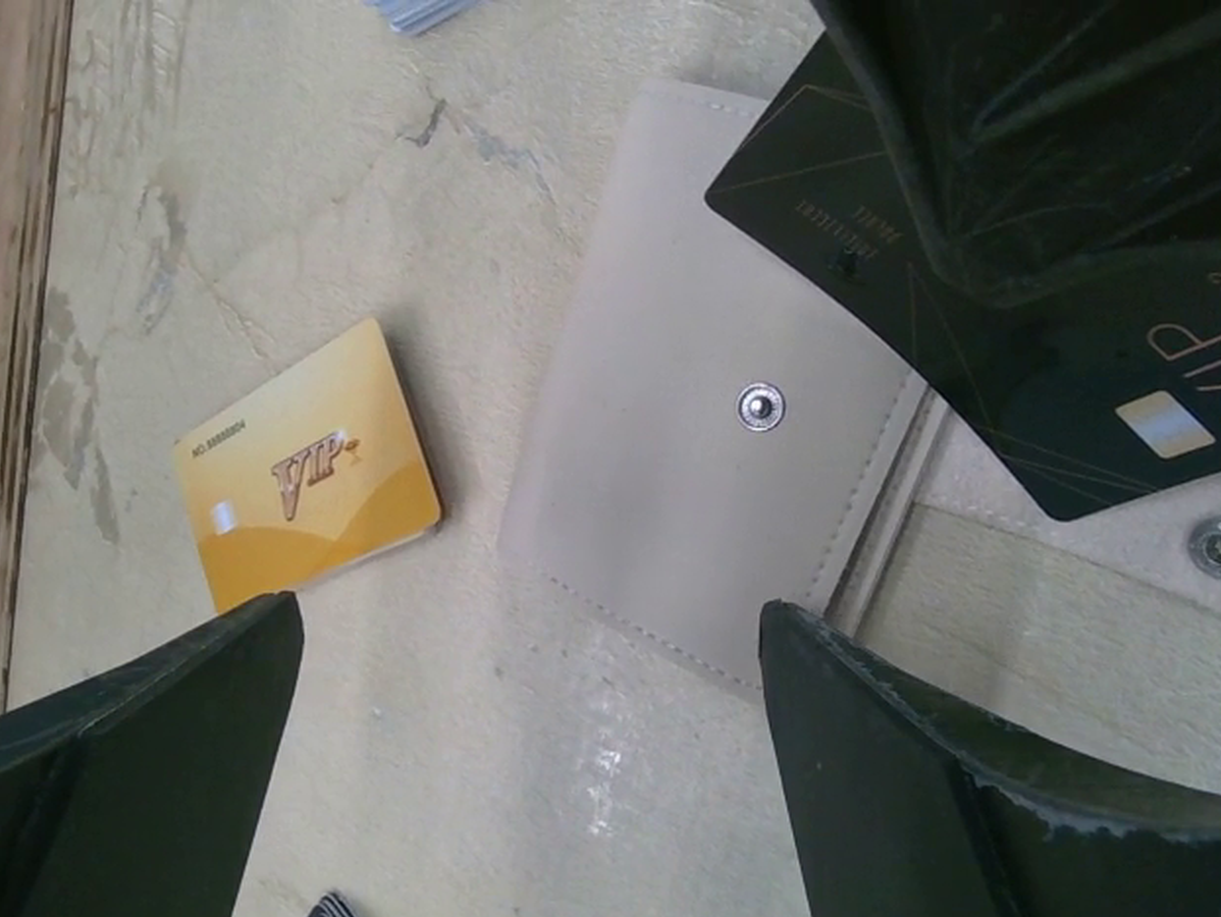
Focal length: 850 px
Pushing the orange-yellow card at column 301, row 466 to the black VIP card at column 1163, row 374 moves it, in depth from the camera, closer
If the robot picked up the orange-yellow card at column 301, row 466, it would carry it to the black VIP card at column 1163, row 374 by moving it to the right in the frame.
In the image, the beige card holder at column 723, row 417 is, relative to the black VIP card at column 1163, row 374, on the left.
